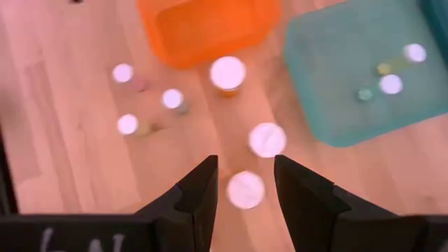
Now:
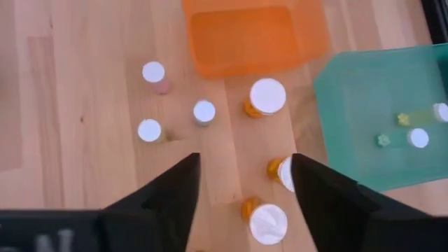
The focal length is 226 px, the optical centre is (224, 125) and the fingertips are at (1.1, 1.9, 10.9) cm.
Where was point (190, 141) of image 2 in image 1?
[174, 128]
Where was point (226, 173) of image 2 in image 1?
[211, 152]
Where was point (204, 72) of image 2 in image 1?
[172, 63]
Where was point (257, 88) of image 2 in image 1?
[217, 68]
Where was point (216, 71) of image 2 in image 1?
[181, 60]
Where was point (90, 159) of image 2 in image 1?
[92, 160]
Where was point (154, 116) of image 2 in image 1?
[138, 113]
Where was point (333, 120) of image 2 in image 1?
[304, 84]
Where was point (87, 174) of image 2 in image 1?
[92, 174]
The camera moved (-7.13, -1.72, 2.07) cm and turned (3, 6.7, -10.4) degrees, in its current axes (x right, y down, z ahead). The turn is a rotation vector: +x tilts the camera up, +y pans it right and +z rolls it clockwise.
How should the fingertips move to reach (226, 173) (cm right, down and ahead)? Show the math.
In image 1: (211, 152)
Lens distortion: small
Without the rotation = (211, 152) rotated by (-3, -6.7, 10.4) degrees = (178, 159)
Disparity in x = 178 - 226 = -48 px
Pixels from centre = 178 - 224 = -46 px
Depth = (focal length * move right - pixels from centre * move ahead) / disparity = (226 * (-7.13) - (-46) * 2.07) / (-48) = (-1611.38 - (-95.22)) / (-48) = -1516.16 / (-48) = 31.6 cm
Right of the camera = (x - centre x) * depth / focal length = (226 - 224) * 31.6 / 226 = 0.3 cm
Down from the camera = (y - centre y) * depth / focal length = (173 - 125) * 31.6 / 226 = 6.7 cm
Offset = (right, down, depth) - fingertips = (0.3, 6.7, 31.6) - (1.1, 1.9, 10.9) = (-0.8, 4.8, 20.7) cm
Between the fingers? no
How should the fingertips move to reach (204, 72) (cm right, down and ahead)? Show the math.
In image 1: (172, 63)
Lens distortion: small
Without the rotation = (172, 63) rotated by (-3, -6.7, 10.4) degrees = (156, 63)
Disparity in x = 156 - 204 = -48 px
Pixels from centre = 156 - 224 = -68 px
Depth = (focal length * move right - pixels from centre * move ahead) / disparity = (226 * (-7.13) - (-68) * 2.07) / (-48) = (-1611.38 - (-140.76)) / (-48) = -1470.62 / (-48) = 30.6 cm
Right of the camera = (x - centre x) * depth / focal length = (204 - 224) * 30.6 / 226 = -2.7 cm
Down from the camera = (y - centre y) * depth / focal length = (72 - 125) * 30.6 / 226 = -7.2 cm
Offset = (right, down, depth) - fingertips = (-2.7, -7.2, 30.6) - (1.1, 1.9, 10.9) = (-3.8, -9.1, 19.7) cm
Between the fingers? no
